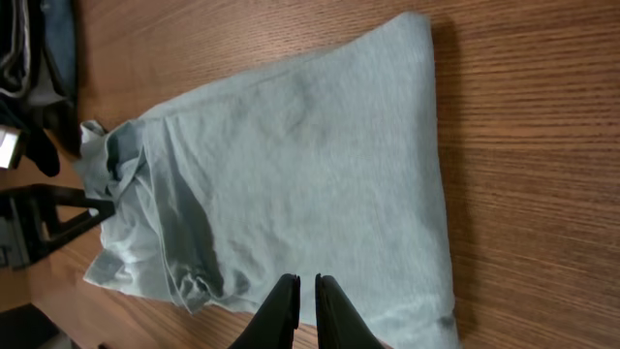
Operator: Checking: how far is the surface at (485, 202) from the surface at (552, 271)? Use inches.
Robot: 1.6 in
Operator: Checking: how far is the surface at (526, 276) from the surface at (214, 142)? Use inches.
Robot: 8.7 in
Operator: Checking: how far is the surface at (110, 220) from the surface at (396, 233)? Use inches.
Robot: 12.6 in
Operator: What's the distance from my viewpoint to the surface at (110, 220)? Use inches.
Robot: 13.7 in
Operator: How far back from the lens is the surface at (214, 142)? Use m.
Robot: 0.252 m
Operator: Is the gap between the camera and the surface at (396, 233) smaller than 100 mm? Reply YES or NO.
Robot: NO
